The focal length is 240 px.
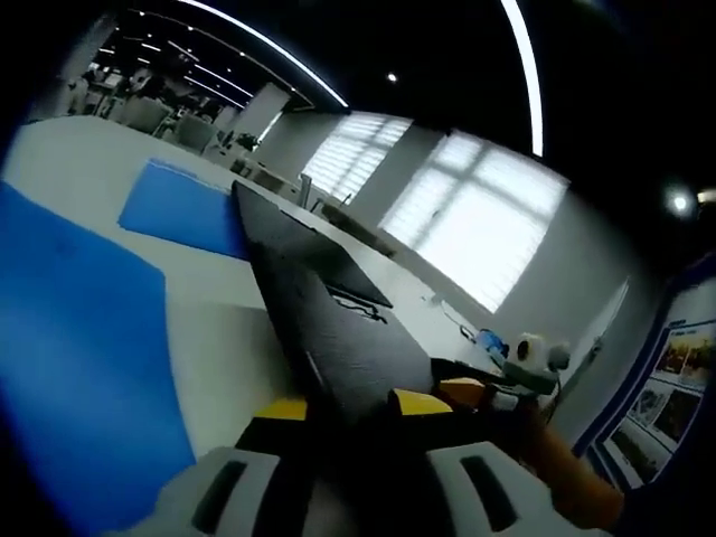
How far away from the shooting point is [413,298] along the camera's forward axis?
0.784 meters

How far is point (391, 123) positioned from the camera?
314.4 cm

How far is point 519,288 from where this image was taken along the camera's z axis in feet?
5.970

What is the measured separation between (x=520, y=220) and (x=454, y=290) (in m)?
1.024

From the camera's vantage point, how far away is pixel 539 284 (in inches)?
66.76

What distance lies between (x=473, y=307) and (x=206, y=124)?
3186 millimetres

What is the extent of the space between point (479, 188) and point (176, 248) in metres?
2.760

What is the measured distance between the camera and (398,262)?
2.660 metres

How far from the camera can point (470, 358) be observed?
0.544m

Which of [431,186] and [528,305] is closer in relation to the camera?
[528,305]

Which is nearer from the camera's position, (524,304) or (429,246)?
(524,304)

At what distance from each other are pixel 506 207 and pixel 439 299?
65.61 inches

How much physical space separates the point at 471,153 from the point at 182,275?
3.092m

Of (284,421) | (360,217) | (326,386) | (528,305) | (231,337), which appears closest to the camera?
(284,421)

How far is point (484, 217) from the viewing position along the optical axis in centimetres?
213.7

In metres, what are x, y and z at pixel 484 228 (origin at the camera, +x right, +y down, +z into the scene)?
(1.338, -0.567, 2.125)

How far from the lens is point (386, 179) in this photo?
9.787 feet

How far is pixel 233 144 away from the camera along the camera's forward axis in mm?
2516

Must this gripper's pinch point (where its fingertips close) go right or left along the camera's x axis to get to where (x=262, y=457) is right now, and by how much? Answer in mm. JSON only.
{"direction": "left", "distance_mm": 27}

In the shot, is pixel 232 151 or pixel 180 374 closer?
pixel 180 374

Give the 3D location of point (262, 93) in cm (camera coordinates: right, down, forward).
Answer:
(-214.8, -441.2, 382.1)

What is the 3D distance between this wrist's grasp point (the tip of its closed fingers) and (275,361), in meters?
0.053

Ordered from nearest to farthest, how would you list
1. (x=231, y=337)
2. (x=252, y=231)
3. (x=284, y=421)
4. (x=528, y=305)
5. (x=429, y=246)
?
(x=284, y=421)
(x=231, y=337)
(x=252, y=231)
(x=528, y=305)
(x=429, y=246)

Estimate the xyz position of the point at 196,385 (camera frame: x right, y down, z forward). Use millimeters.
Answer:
(-77, 49, 88)

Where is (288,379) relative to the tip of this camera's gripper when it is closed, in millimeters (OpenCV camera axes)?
(-40, 10, 12)

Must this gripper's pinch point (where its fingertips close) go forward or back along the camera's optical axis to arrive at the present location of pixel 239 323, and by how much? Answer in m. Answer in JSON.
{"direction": "forward", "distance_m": 0.026}

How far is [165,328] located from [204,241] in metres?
0.136
